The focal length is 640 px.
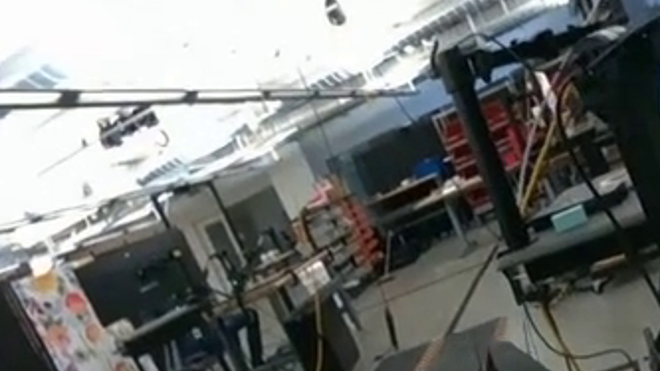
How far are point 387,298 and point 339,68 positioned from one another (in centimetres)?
178.4

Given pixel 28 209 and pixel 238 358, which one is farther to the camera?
pixel 28 209

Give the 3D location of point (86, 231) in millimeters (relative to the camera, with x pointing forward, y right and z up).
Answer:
(4774, -1685, -337)

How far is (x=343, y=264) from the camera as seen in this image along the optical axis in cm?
484.8

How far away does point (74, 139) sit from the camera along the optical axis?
4776mm

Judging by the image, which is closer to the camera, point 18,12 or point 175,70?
point 18,12

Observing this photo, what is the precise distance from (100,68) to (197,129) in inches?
31.71

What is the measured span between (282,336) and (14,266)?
6.080 ft

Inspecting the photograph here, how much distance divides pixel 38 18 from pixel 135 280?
1.573m

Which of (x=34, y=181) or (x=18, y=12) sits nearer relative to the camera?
(x=18, y=12)

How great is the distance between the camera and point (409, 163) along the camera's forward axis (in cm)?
500.0

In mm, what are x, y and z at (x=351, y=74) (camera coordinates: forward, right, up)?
(4992, 185, 827)

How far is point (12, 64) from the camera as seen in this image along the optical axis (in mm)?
4019

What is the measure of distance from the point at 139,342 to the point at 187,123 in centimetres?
176.0

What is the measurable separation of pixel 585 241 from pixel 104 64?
12.716ft

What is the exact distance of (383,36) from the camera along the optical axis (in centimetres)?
496.6

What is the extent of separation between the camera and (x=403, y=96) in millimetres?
5002

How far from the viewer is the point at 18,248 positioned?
4.632 meters

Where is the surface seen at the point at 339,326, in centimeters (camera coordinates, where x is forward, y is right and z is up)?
(432.3, 7.5, -95.7)

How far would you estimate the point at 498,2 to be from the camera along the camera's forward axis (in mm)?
4889

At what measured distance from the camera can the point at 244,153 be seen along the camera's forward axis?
4948 mm
